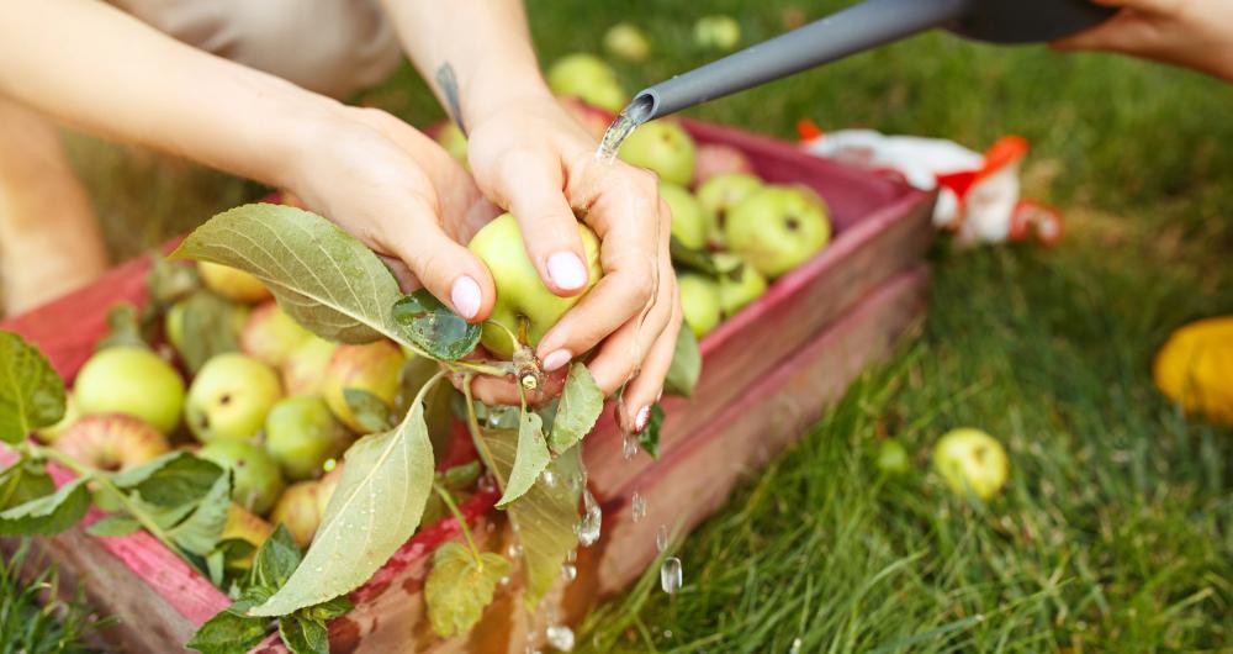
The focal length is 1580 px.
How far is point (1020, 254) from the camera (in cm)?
123.0
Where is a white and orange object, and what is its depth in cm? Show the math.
Pixel: (956, 180)
Edges: (800, 124), (1062, 225)
Size in the image = sqrt((1062 - 800)^2 + (225 - 124)^2) = 281 px
Actual size: about 21.8 cm
Distance from the camera = focal length * actual size / size in the image = 1580 * 21.8 / 281 = 122.6 cm
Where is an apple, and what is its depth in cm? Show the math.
Pixel: (523, 284)
Edges: (511, 355), (517, 220)
Size in the image = sqrt((517 - 511)^2 + (355 - 220)^2) = 135 px
Actual size: about 5.9 cm
Distance from the camera = focal length * actual size / size in the image = 1580 * 5.9 / 135 = 69.1 cm
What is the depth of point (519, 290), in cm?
67.7
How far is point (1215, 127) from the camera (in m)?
1.385
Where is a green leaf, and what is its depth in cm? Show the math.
Pixel: (305, 268)
Edges: (206, 221), (398, 330)
Size in the image = sqrt((398 - 206)^2 + (330 - 221)^2) = 221 px
Actual size: about 9.5 cm
Distance from the camera = focal length * actual size / size in the image = 1580 * 9.5 / 221 = 67.9 cm
